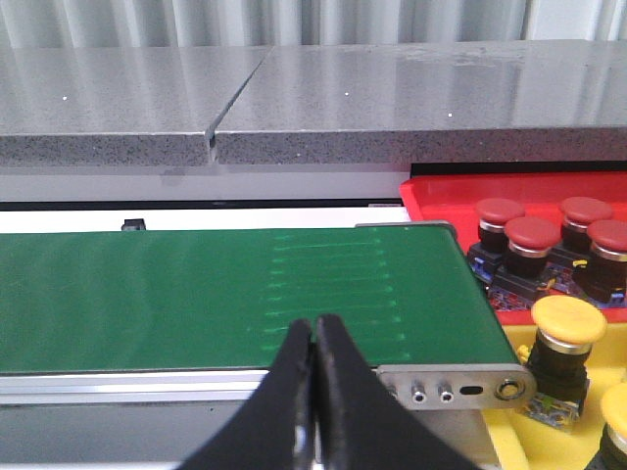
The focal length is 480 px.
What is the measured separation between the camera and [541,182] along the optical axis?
21.22 inches

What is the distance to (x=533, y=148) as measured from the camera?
51.3 centimetres

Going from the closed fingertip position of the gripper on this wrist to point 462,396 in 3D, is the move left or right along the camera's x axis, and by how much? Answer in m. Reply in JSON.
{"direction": "right", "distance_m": 0.076}

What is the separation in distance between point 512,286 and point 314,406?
0.321 m

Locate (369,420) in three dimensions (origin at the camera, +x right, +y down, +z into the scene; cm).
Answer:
(0.9, 2.9, 7.1)

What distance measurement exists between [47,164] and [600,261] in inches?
21.24

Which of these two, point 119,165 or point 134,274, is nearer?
point 134,274

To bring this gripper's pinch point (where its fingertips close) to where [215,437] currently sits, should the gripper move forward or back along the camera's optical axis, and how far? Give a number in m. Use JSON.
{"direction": "back", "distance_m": 0.048}

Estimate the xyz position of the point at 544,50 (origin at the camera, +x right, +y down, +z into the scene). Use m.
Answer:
(0.437, -0.325, 0.911)

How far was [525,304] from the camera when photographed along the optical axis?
0.366 meters

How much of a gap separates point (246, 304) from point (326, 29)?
34.37 inches

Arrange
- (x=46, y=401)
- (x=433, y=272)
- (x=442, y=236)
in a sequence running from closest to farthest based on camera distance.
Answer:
1. (x=46, y=401)
2. (x=433, y=272)
3. (x=442, y=236)

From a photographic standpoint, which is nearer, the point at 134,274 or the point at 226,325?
the point at 226,325

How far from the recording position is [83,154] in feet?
1.733

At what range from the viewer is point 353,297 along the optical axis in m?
0.303

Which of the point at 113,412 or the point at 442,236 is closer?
the point at 113,412

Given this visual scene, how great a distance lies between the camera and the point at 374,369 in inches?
9.76

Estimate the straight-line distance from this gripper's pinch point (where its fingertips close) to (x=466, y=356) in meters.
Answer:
0.164

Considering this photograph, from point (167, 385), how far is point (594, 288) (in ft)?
1.006

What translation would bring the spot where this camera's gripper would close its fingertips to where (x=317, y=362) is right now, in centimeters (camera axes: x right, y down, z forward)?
(-0.2, -0.6, -2.6)

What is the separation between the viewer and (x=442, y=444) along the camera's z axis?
65mm

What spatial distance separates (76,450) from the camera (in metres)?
0.282

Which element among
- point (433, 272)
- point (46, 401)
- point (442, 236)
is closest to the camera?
point (46, 401)

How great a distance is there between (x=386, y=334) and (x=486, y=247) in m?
0.164

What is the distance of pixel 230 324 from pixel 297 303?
0.043 meters

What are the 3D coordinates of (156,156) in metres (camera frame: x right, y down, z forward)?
(-0.168, -0.073, 0.526)

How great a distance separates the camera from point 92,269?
1.111ft
